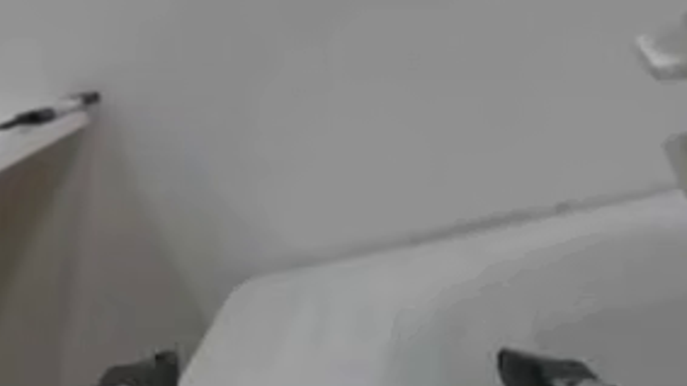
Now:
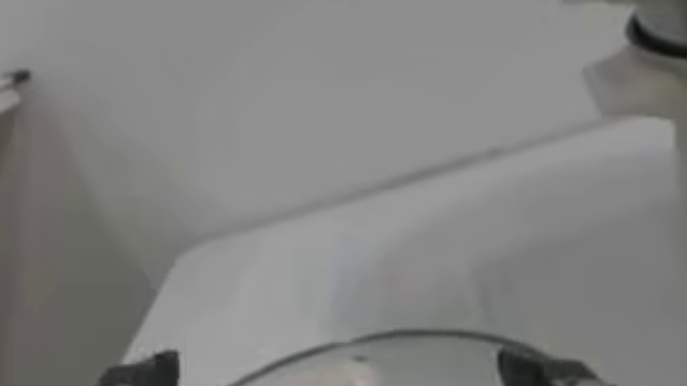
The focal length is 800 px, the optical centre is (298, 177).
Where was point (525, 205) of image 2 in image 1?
[593, 268]
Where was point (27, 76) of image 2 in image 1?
[97, 98]
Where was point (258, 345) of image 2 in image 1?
out of view
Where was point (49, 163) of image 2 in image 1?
[113, 186]
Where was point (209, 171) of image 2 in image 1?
[270, 205]
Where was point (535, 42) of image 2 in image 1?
[613, 97]
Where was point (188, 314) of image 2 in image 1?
[239, 351]
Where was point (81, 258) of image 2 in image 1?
[137, 282]
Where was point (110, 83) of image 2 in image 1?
[178, 111]
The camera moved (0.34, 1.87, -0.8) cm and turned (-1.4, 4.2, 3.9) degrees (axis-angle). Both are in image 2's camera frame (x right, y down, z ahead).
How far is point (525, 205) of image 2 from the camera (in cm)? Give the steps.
Match in image 1: (593, 268)
Lens distortion: small
Corrected for the turn = (593, 268) rotated by (1.4, -4.2, -3.9) degrees = (532, 229)
Parallax in y = 229 − 205 = 24 px
Pixels from centre = 229 − 177 = 52 px
Depth = (focal length × move down − pixels from centre × move ahead) / parallax = (800 × 1.87 − 52 × (-0.8)) / 24 = (1496 − (-41.6)) / 24 = 1537.6 / 24 = 64.1 cm
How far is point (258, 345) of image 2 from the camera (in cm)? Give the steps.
Match in image 1: out of view, so can't triangulate
Depth ≈ 56.3 cm
